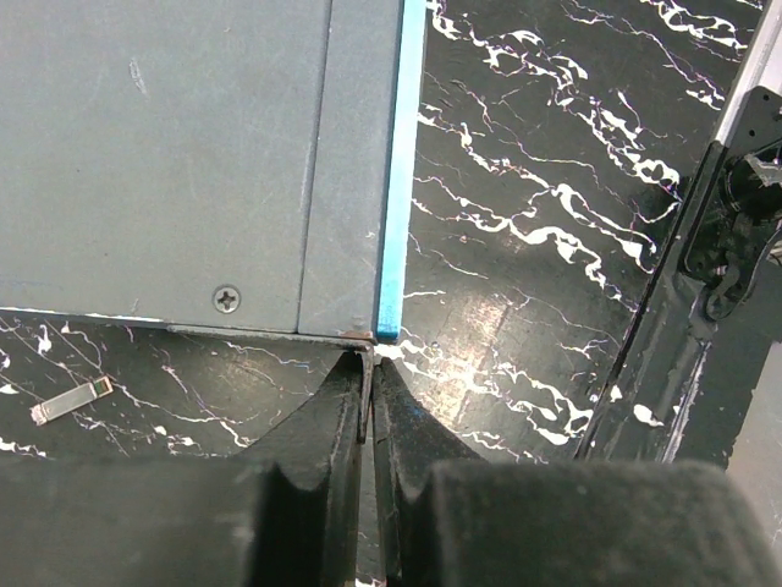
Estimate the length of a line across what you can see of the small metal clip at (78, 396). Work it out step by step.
True size ≈ 6.0 cm
Endpoints: (32, 418), (110, 381)
Size in pixels = √((110 - 32)² + (418 - 381)²) = 86 px
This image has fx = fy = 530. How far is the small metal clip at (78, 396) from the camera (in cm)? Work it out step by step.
Depth = focal length × true size / size in pixels = 530 × 6.0 / 86 = 37.0 cm
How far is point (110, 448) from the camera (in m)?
0.392
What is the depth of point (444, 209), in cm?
44.6
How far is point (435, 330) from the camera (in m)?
0.433
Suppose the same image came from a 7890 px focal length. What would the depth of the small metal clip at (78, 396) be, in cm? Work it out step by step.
Depth = focal length × true size / size in pixels = 7890 × 6.0 / 86 = 550.5 cm
